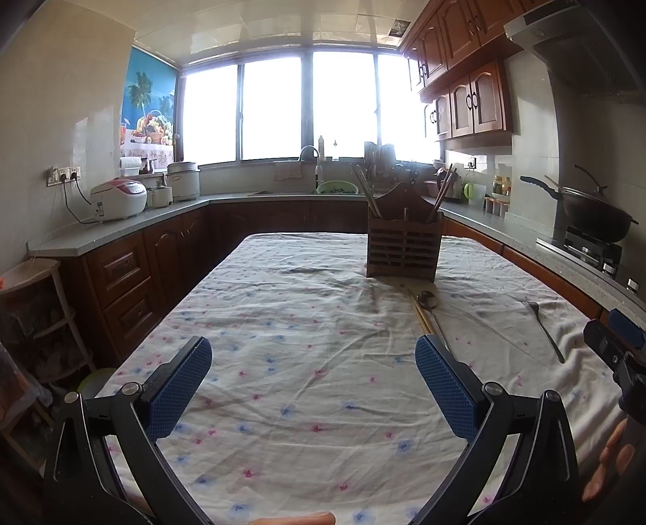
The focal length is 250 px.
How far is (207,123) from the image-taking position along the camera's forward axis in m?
2.086

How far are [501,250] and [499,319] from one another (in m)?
0.528

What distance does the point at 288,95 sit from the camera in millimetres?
1979

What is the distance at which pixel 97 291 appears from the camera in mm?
673

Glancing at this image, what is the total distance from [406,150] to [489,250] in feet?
5.873

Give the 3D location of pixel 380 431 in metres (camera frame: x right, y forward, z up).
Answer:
(0.059, 0.172, -0.141)

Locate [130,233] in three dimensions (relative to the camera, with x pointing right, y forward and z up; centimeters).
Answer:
(-78.0, 86.9, 13.8)

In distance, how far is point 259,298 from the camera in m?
0.401

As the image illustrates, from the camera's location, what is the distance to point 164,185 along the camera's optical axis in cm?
170.5

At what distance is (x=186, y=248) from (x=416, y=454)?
1499 millimetres

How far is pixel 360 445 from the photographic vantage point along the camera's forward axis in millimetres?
160

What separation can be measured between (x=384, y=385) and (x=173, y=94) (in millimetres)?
2882

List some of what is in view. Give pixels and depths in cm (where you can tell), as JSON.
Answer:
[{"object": "stove", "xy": [587, 248]}, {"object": "metal spoon", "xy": [428, 306], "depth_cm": 36.1}, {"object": "small wooden shelf", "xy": [36, 307]}, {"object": "slatted wooden utensil holder", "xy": [404, 250], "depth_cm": 45.1}, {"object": "sink", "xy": [282, 193]}, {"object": "cloth-covered table", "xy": [307, 355], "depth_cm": 27.0}]

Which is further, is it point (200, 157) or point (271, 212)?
point (200, 157)

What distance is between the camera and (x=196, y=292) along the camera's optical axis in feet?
1.357

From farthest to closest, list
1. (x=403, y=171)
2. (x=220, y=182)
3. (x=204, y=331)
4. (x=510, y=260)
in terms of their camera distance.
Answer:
(x=220, y=182), (x=403, y=171), (x=510, y=260), (x=204, y=331)

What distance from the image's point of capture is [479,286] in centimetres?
42.0
